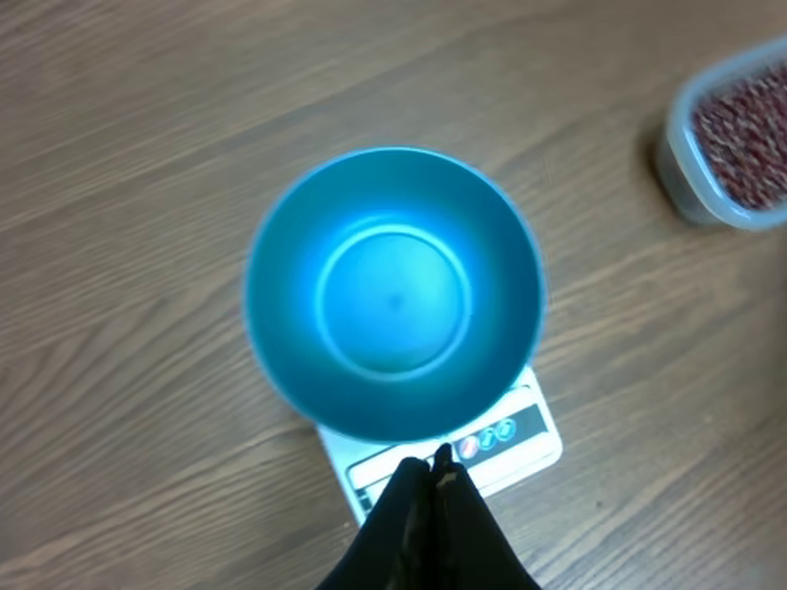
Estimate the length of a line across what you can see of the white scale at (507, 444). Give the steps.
Actual span ≈ 15.7 cm
Edges: (337, 480), (552, 419)
Span in the image = sqrt((552 - 337)^2 + (480 - 419)^2) = 223 px
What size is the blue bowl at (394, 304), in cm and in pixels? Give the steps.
Actual span ≈ 16.9 cm
Edges: (288, 399), (498, 190)
Span in the image = sqrt((498 - 288)^2 + (399 - 190)^2) = 296 px
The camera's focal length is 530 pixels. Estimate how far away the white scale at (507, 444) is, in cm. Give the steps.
Depth = focal length * actual span / span in the image = 530 * 15.7 / 223 = 37.3 cm
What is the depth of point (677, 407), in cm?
41.6
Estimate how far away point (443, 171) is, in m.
0.315
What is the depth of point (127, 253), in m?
0.383
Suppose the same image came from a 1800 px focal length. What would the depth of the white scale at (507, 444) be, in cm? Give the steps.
Depth = focal length * actual span / span in the image = 1800 * 15.7 / 223 = 126.7 cm
